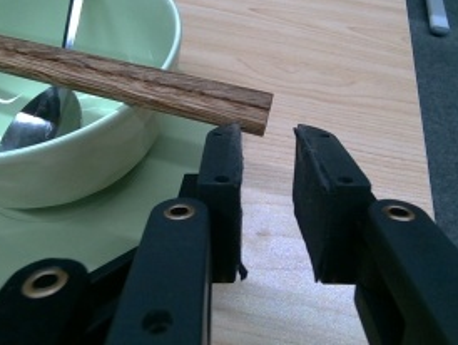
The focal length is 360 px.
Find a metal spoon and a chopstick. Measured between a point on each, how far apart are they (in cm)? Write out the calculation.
Metal spoon: pixel (47, 118), depth: about 15.8 cm
Chopstick: pixel (216, 102), depth: about 9.3 cm
Gap across the image: about 7.8 cm
Depth gap = 15.8 - 9.3 = 6.5 cm
Straight-line distance = sqrt(gap across the image^2 + depth gap^2) = sqrt(7.8^2 + 6.5^2) = 10.2 cm
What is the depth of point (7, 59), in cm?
10.6
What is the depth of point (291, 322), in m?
0.141
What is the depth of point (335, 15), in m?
0.280
